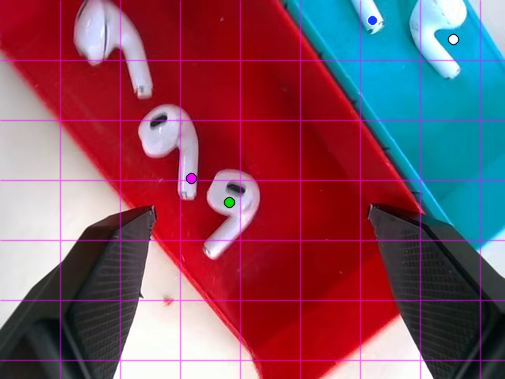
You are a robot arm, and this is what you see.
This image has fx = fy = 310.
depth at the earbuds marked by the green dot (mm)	155
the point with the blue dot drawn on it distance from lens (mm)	172
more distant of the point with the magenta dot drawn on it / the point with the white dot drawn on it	point with the white dot drawn on it
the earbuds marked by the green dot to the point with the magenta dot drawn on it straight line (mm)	23
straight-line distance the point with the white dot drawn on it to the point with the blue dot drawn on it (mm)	54
